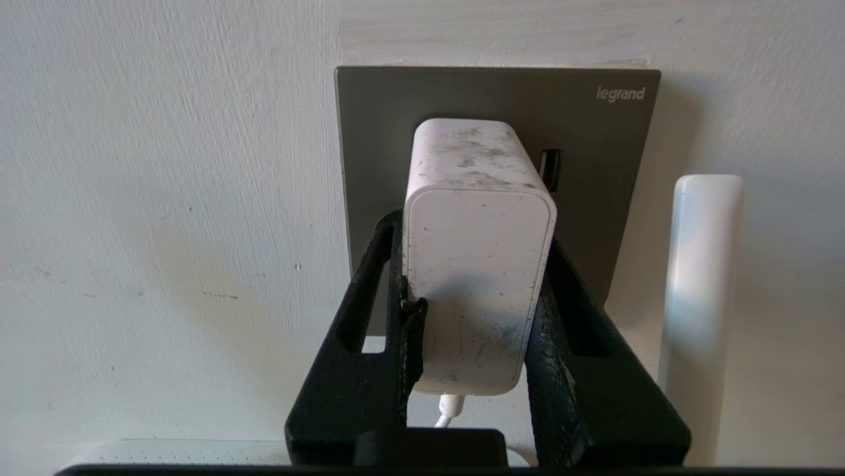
Before I go further, how long is the white adapter seen at (479, 205)? I need it in cm. No need to be exact. Use a full sentence. Answer: Along its longest axis, the white adapter seen at (479, 205) measures 7 centimeters.
Is the white adapter seen at (479, 205) small enough across to fit a 1 centimeter opening? Answer: Nope.
Which is farther away in this picture, the white adapter seen at (479, 205) or the dark grey wall socket? Use a full sentence. Answer: Measured from the camera, the farther of the white adapter seen at (479, 205) and the dark grey wall socket is the dark grey wall socket.
